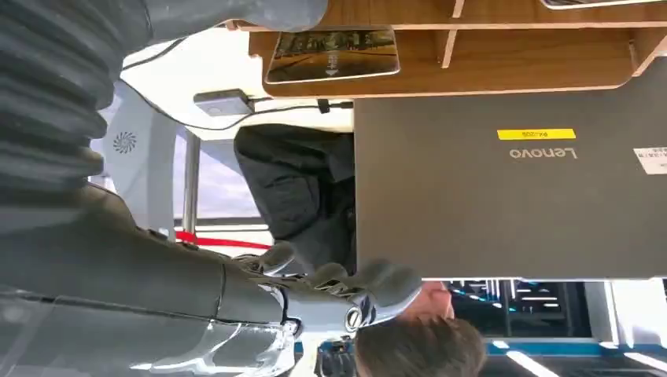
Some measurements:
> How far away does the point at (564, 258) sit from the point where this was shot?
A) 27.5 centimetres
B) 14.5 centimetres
A
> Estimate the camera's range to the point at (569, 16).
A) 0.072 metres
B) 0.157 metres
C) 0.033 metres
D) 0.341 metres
B
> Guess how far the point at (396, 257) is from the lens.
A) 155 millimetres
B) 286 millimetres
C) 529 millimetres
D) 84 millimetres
B
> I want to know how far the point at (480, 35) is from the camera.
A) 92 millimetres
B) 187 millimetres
B
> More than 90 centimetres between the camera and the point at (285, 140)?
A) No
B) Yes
A
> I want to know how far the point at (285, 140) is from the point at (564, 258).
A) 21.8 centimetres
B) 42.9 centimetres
B
